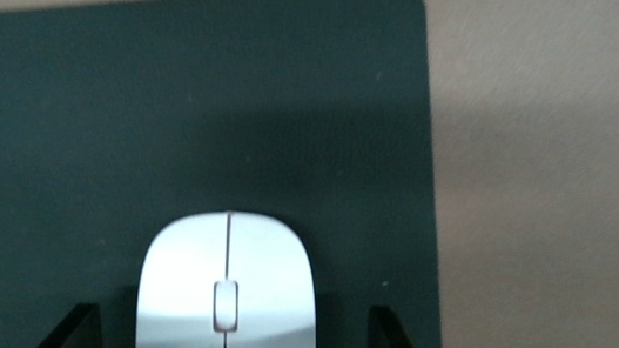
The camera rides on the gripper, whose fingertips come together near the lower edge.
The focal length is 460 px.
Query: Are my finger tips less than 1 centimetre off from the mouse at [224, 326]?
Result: no
